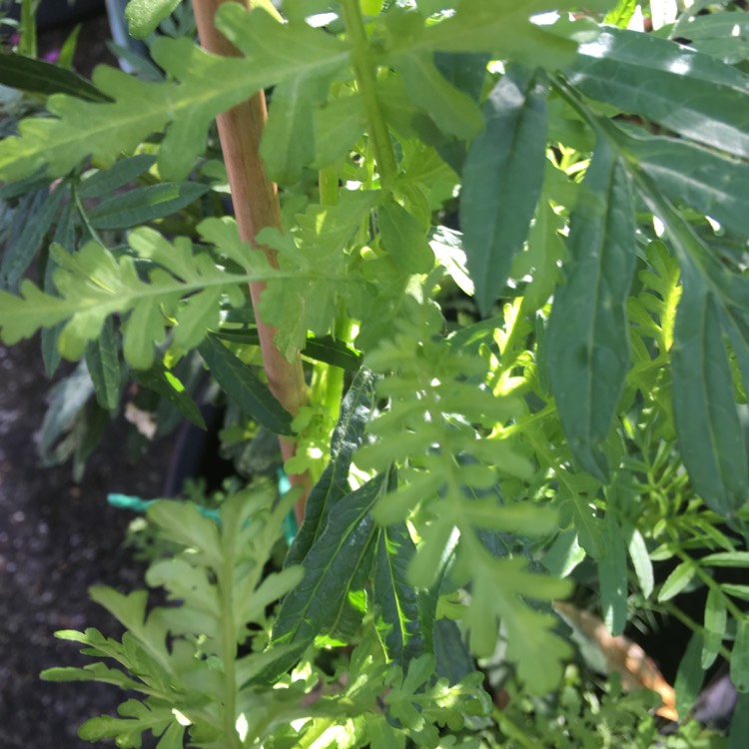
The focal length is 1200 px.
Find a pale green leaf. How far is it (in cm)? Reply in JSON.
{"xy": [613, 576], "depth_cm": 45.0}
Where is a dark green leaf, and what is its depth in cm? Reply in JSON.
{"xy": [594, 314], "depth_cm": 29.2}
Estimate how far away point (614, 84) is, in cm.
30.4
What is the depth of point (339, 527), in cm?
37.3
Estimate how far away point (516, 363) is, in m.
0.39
